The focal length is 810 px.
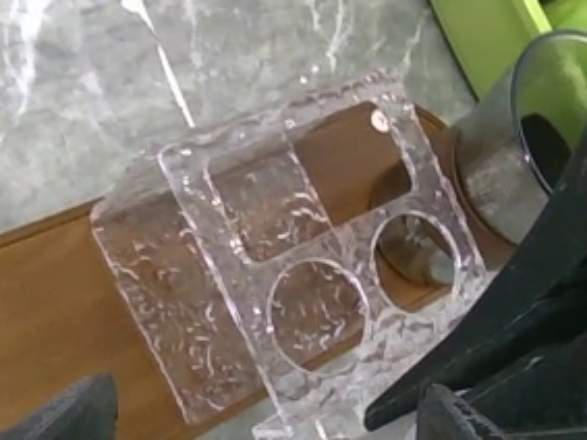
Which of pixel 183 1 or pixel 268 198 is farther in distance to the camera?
pixel 183 1

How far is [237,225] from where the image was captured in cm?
25.3

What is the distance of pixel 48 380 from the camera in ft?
0.955

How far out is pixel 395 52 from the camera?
0.453m

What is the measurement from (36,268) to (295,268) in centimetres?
10.5

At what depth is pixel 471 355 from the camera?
15.9 centimetres

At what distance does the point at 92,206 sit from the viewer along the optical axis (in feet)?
1.040

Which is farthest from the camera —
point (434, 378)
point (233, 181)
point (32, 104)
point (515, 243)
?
point (32, 104)

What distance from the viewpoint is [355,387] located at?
258mm

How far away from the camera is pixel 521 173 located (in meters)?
0.285

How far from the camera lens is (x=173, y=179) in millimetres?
247

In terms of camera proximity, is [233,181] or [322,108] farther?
[322,108]

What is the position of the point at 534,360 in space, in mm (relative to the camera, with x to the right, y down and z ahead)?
(43, 25, 142)

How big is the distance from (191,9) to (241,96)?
0.155ft

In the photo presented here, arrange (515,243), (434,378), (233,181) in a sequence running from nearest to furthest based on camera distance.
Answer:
(434,378) → (233,181) → (515,243)

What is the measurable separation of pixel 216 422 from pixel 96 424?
0.189 metres

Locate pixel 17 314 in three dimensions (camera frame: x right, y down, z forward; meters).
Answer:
(-0.100, 0.034, 0.293)

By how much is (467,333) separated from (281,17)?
29.3cm

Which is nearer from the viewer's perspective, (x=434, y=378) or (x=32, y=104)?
(x=434, y=378)

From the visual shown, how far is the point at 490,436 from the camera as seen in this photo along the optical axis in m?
0.111

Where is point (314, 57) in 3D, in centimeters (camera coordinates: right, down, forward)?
(1.1, -8.2, 42.5)

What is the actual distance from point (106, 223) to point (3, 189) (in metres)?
0.050

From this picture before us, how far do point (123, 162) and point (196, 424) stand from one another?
0.120m
